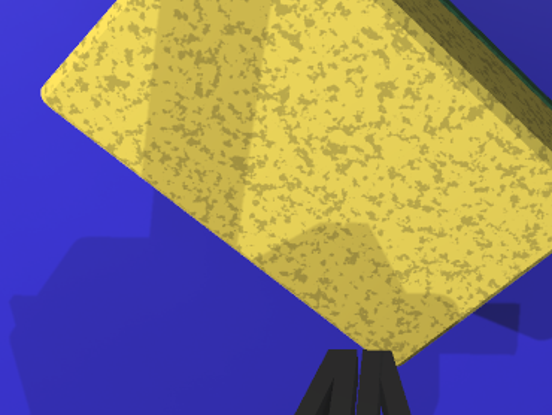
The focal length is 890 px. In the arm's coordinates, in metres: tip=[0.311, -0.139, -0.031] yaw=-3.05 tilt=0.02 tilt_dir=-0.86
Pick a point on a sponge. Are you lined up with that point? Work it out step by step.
Sponge: pixel (330, 115)
Where the gripper would land: (382, 173)
Offset right in the image ≈ -0.011 m
Offset up in the image ≈ 0.014 m
Image right, in the arm's axes = (cos(yaw), sin(yaw)) = (cos(-3.05), sin(-3.05)) = (-0.996, -0.091)
Image up, in the arm's axes = (-sin(yaw), cos(yaw)) = (0.091, -0.996)
Move = offset right × image right + offset up × image up = -0.011 × (-0.996, -0.091) + 0.014 × (0.091, -0.996) = (0.012, -0.013) m
Goal = tip + move = (0.311, -0.139) + (0.012, -0.013) = (0.323, -0.152) m
Length of the move = √(0.012² + (-0.013)²) = 0.018 m
Lined up (within 0.02 m)? 0.018 < 0.02, so yes
